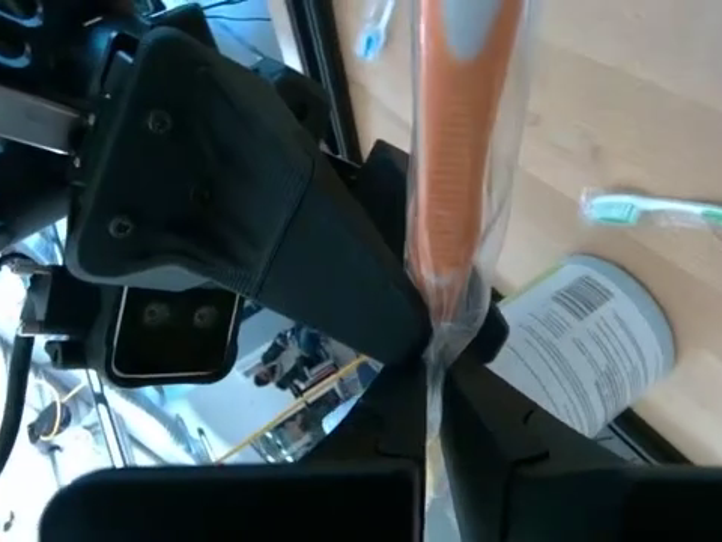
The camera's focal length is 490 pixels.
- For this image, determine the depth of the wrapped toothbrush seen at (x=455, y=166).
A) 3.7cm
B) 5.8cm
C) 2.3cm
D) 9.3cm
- D
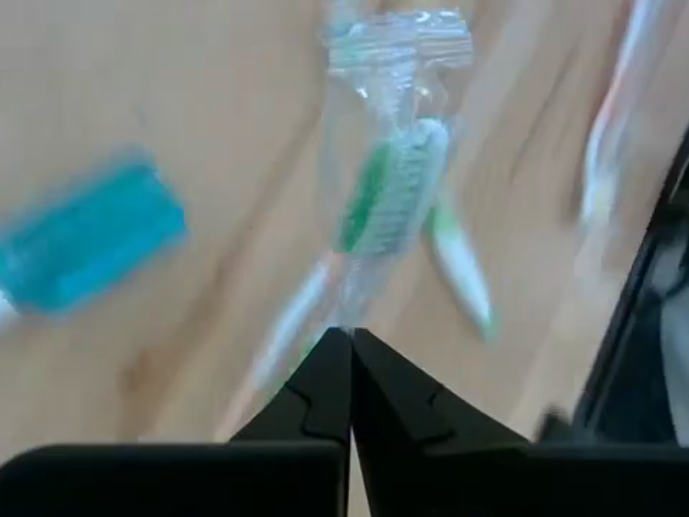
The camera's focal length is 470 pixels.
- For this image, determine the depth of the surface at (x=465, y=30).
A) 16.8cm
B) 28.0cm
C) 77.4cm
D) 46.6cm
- B
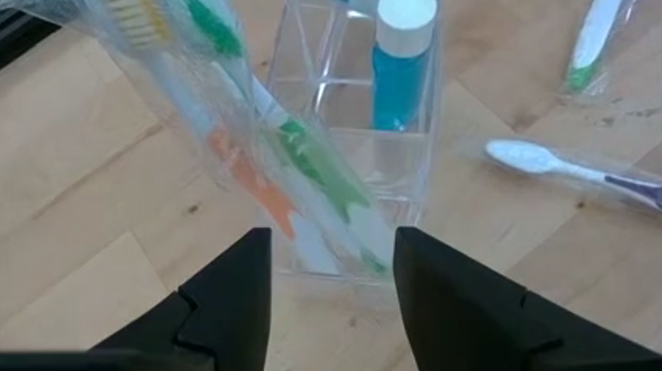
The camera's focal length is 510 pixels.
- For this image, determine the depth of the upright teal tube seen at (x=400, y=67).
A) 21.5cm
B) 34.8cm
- A
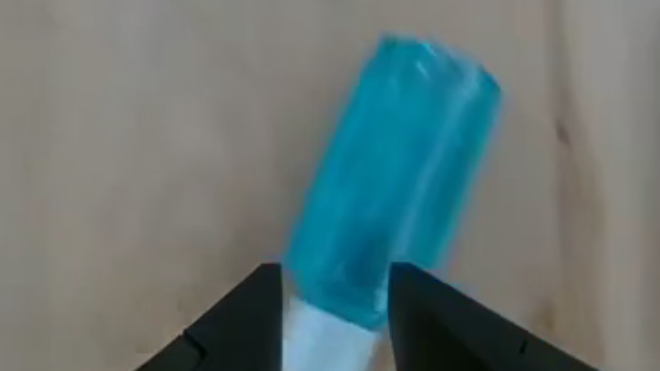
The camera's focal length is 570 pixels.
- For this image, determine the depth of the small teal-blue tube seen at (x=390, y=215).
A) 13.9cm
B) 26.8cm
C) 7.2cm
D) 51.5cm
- A
